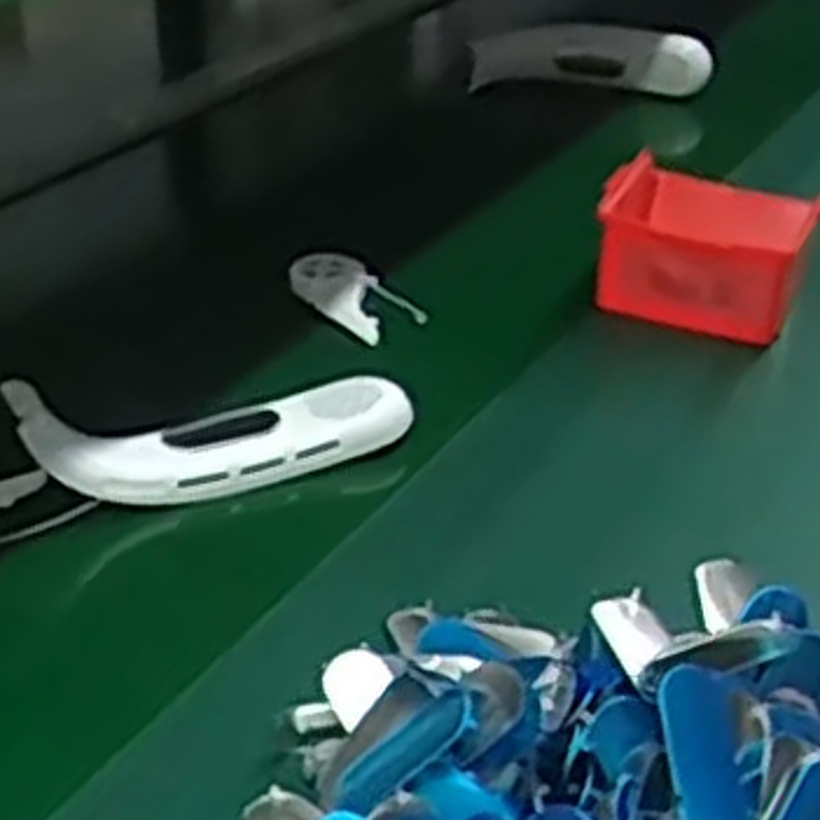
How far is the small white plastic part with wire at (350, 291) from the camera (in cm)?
89.2
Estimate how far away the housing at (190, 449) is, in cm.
73.4
